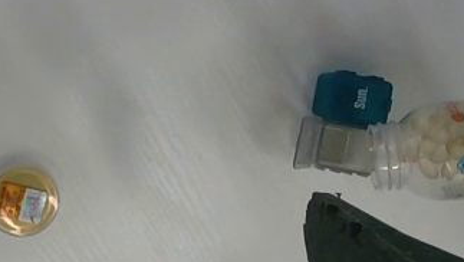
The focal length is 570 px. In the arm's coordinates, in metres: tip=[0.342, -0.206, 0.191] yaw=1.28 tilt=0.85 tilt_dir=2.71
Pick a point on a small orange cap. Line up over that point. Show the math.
Small orange cap: pixel (23, 199)
Going straight down, the gripper lands at: (97, 154)
Offset right in the image: about -0.040 m
Offset up in the image: about -0.023 m
Image right, in the arm's axes = (cos(yaw), sin(yaw)) = (cos(1.28), sin(1.28)) = (0.287, 0.958)
Image up, in the arm's axes = (-sin(yaw), cos(yaw)) = (-0.958, 0.287)
Move = offset right * image right + offset up * image up = -0.040 * (0.287, 0.958) + (-0.023) * (-0.958, 0.287) = (0.011, -0.045) m
Target = tip + move = (0.342, -0.206) + (0.011, -0.045) = (0.353, -0.251) m
Length of the move = sqrt(0.011^2 + (-0.045)^2) = 0.046 m
Lined up before moving (within 0.02 m)? 0.046 >= 0.02, so no
